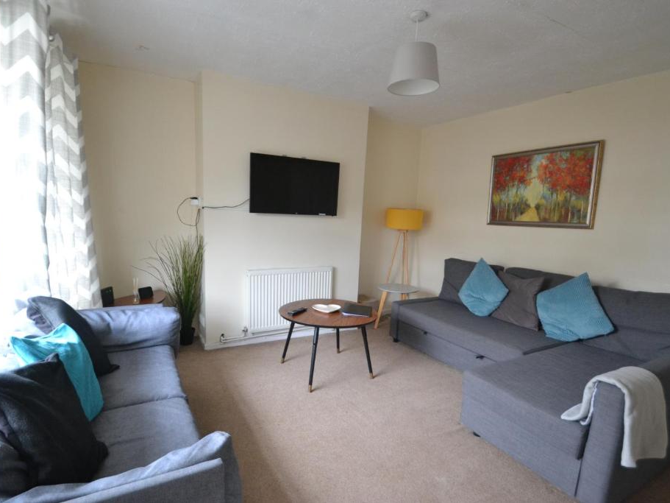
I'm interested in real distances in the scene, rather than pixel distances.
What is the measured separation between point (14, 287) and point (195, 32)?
2.00 meters

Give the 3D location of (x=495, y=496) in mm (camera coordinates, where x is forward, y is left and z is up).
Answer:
(1709, -826, -1259)

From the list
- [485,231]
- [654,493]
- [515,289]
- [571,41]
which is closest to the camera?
[654,493]

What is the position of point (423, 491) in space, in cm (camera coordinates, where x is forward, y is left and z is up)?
(172, -46, -125)

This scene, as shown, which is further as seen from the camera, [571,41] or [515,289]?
[515,289]

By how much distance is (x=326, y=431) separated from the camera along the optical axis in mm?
2156

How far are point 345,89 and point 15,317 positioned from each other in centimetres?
308

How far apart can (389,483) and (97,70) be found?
394 centimetres

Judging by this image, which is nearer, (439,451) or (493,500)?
(493,500)

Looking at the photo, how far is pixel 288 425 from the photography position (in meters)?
2.20

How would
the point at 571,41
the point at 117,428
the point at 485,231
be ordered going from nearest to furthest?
the point at 117,428
the point at 571,41
the point at 485,231

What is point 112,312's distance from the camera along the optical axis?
230 centimetres

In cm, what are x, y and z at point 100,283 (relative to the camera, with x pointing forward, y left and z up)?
(312, 223, -31)

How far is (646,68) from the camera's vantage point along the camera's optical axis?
2.55 meters

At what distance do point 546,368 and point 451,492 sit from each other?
41.6 inches

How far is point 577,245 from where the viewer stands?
3096 mm

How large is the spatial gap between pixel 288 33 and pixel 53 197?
197cm

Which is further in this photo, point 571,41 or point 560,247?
point 560,247

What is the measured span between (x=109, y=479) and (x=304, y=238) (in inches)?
113

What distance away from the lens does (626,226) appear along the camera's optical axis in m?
2.80

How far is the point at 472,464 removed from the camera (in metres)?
1.92

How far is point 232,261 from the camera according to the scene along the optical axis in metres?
3.33

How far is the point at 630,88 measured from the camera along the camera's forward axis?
2740mm
